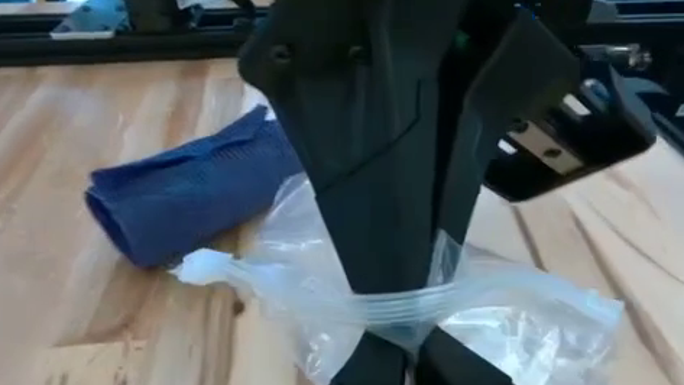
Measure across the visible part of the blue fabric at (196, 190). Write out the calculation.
Physical size ≈ 4.4 cm
Endpoints: (179, 147), (214, 235)
Apparent size = √((214 - 179)² + (235 - 147)²) = 95 px
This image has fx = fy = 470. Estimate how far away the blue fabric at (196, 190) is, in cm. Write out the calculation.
Depth = focal length · physical size / apparent size = 470 · 4.4 / 95 = 21.8 cm
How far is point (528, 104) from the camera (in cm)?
12.2
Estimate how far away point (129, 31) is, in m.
0.400
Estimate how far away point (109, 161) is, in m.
0.294
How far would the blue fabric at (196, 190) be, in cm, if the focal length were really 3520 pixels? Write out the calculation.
Depth = focal length · physical size / apparent size = 3520 · 4.4 / 95 = 163.0 cm
